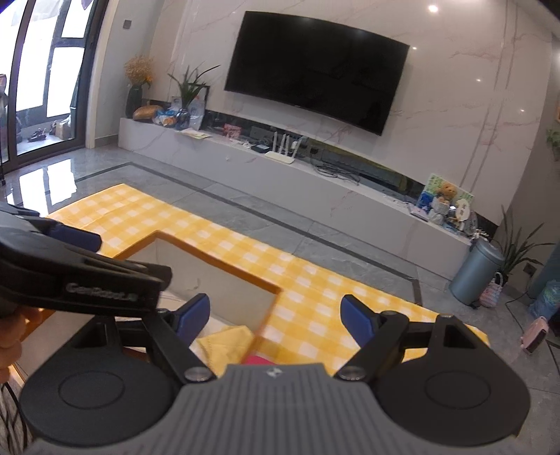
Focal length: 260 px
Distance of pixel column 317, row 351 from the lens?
1.3 feet
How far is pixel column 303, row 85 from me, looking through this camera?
5.1 feet
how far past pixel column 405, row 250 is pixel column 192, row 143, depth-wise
0.8 feet
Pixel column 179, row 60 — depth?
6.0 feet
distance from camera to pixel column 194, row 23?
5.4 feet
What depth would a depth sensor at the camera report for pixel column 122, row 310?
0.3 feet
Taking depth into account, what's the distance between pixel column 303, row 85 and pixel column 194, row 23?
4.0 feet
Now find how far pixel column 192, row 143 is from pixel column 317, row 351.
6.1 feet
